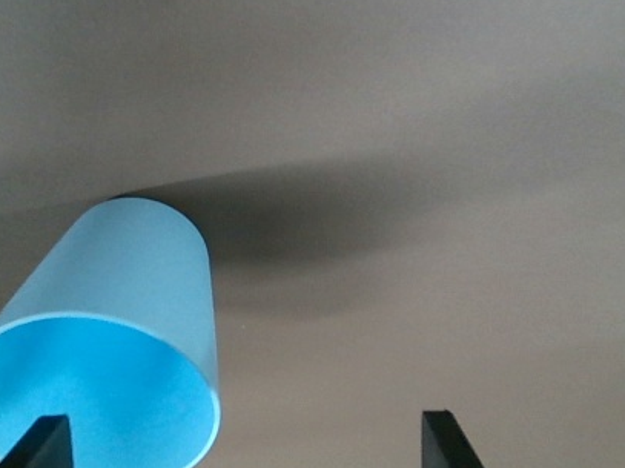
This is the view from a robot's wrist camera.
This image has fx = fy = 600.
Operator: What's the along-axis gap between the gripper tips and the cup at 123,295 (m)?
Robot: I'd say 0.012 metres.
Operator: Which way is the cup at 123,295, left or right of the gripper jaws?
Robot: That's left.
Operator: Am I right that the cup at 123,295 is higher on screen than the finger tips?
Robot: Yes.
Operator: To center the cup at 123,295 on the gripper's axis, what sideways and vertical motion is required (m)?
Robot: Move the gripper 0.037 metres left and 0.032 metres up.
